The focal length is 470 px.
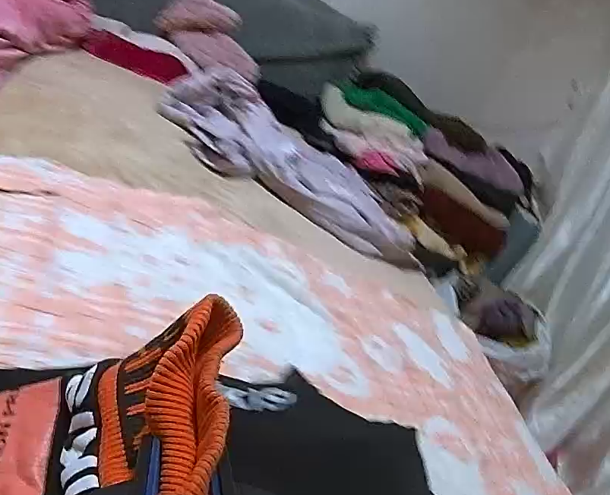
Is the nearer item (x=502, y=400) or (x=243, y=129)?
(x=502, y=400)

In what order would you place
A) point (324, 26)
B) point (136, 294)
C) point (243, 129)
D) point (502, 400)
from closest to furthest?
point (136, 294) < point (502, 400) < point (243, 129) < point (324, 26)

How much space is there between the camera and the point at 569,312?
1788 mm

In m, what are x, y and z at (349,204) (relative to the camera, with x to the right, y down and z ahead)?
(0.102, -0.096, 1.039)

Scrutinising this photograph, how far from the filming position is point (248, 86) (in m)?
1.142

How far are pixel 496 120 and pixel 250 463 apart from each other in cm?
260.7

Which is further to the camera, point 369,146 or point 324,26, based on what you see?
point 324,26

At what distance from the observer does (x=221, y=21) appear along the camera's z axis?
1.609m

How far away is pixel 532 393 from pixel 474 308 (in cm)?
41.4

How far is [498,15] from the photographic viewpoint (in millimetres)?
2361

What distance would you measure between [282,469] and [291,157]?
86.1 centimetres

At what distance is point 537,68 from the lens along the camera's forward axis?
7.732 feet

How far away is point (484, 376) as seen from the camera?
0.807 m

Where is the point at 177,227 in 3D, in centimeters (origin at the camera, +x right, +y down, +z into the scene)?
(-16.3, -2.8, 58.8)

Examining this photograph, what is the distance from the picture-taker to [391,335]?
69.3 cm

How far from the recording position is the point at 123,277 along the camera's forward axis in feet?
1.426

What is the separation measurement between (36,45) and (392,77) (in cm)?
135.4

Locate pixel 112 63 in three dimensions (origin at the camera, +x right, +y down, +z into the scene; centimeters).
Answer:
(-60.8, -65.8, 141.8)

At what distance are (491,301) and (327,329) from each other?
1.360m

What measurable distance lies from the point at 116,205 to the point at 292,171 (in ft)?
1.736

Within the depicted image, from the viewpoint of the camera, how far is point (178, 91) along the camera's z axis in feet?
3.553

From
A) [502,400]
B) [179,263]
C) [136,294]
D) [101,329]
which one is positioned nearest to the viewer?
[101,329]

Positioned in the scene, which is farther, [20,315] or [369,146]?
[369,146]
